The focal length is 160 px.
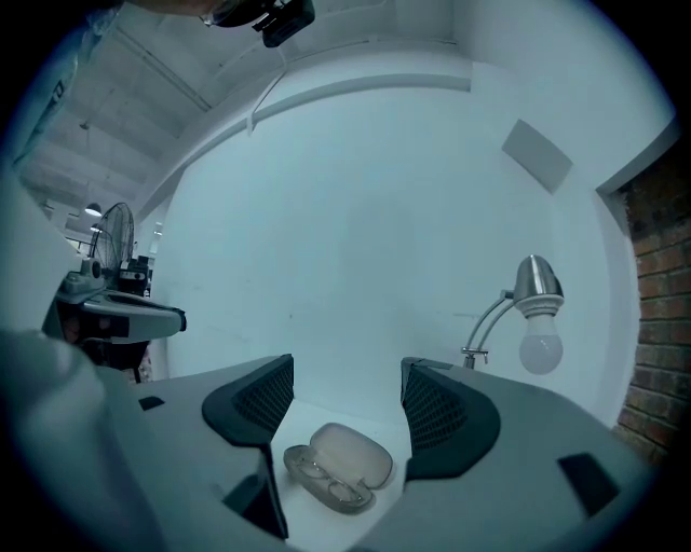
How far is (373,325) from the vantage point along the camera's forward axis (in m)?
0.387

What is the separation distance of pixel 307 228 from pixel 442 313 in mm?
440

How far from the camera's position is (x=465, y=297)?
13.30 inches

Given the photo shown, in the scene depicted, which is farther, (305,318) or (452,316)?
(305,318)

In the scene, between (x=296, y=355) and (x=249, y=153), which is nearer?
(x=296, y=355)

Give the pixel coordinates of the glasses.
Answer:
[328,479]

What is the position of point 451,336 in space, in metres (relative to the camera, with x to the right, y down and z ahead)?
(0.246, 0.141, 0.332)

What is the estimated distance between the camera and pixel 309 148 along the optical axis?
21.62 inches

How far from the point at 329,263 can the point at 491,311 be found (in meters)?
0.433

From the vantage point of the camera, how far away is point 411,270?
1.259ft

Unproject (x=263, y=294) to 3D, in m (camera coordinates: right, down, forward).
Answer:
(-0.264, 0.058, 0.488)

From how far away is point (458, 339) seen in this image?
1.072 feet

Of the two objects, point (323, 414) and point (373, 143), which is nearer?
point (323, 414)

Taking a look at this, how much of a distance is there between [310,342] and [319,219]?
1.174 ft

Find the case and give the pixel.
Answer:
[343, 458]

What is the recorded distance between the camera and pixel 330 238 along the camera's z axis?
0.455 meters

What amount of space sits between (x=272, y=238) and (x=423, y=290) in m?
0.484

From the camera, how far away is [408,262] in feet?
1.275

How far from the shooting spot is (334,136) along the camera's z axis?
1.732 feet
